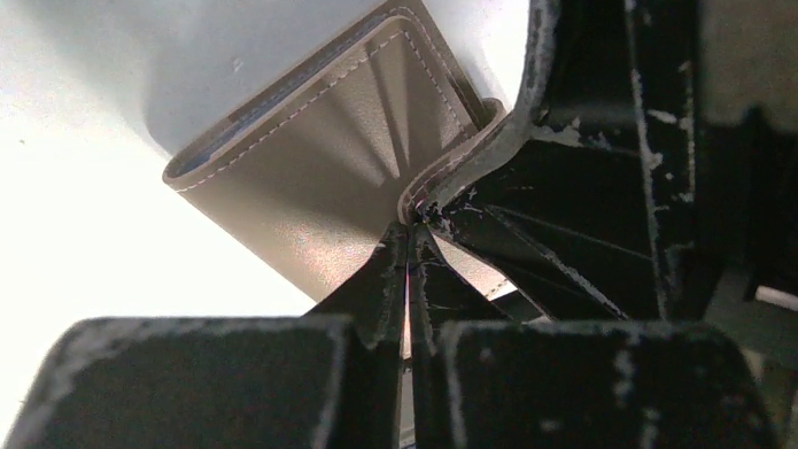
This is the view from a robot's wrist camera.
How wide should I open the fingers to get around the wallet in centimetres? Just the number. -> 5.1
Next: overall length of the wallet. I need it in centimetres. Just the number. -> 7.7
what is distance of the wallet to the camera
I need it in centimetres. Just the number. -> 13.1
